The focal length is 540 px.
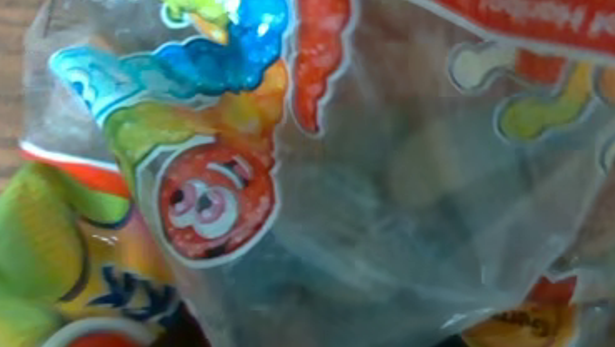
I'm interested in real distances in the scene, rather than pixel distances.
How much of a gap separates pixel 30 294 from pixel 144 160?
0.116ft

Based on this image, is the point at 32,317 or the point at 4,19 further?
the point at 4,19

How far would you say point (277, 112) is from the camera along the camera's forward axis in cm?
8.2

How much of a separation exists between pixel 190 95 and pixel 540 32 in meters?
0.06

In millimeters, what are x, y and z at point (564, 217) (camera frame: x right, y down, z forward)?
(41, 7, 88)

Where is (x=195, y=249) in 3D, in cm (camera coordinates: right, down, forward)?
(-1.6, 1.0, 7.6)

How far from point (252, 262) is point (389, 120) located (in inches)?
1.18

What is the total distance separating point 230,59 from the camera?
0.273 ft

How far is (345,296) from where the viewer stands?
76 mm

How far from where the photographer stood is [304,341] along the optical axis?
2.99 inches

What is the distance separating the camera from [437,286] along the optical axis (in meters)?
0.08

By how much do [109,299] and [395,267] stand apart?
4.9cm

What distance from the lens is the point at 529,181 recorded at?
0.285 ft

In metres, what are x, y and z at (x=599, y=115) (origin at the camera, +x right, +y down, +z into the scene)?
(0.048, -0.010, 0.089)

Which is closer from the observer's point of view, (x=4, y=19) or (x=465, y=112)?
(x=465, y=112)

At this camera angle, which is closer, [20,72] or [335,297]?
[335,297]

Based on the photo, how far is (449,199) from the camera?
0.08 metres

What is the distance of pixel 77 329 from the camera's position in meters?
0.09

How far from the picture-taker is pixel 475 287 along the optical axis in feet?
0.27

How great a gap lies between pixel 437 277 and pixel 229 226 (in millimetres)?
31
